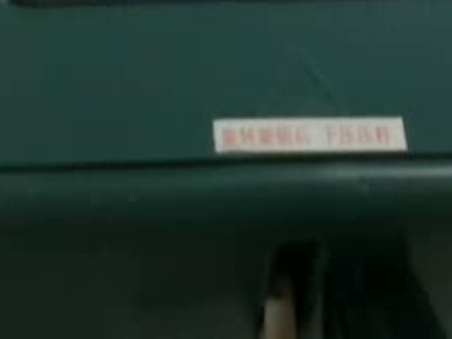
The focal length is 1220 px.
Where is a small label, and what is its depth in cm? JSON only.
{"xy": [309, 136], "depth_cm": 19.7}
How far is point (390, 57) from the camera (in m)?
0.21
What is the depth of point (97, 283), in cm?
20.7
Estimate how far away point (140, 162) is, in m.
0.19
